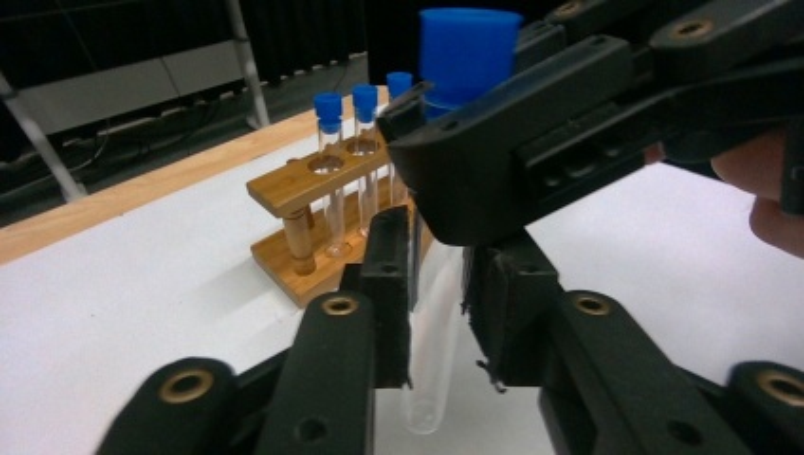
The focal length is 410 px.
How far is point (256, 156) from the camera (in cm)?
47.9
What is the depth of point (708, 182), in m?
0.375
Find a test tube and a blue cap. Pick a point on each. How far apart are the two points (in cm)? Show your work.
Test tube: at (365, 91), depth ≈ 24.9 cm
Blue cap: at (467, 33), depth ≈ 6.6 cm
Offset across the image ≈ 6.1 cm
Depth offset = 24.9 - 6.6 = 18.3 cm
Total distance = √(offset across the image² + depth offset²) = √(6.1² + 18.3²) = 19.3 cm
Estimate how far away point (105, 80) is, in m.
1.391
